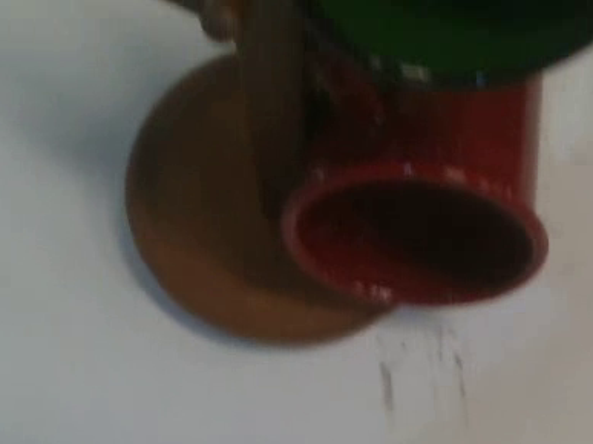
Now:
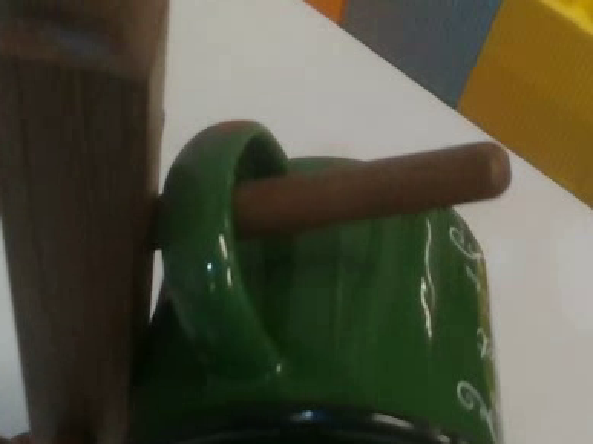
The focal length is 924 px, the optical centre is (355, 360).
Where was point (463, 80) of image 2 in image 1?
out of view
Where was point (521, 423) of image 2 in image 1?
out of view
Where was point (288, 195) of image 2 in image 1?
out of view
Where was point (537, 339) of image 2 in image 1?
out of view
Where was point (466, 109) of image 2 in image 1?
out of view
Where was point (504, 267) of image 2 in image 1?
out of view
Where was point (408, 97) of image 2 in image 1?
out of view
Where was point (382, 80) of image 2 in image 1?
out of view
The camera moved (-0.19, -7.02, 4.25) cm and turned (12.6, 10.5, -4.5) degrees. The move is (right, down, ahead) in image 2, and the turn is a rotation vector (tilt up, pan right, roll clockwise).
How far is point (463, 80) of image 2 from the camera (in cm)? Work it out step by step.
Same point in image 1: out of view, so can't triangulate
Depth by eye ≈ 92.6 cm
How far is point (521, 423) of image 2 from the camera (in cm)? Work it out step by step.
Same point in image 1: out of view, so can't triangulate
Depth by eye ≈ 48.1 cm
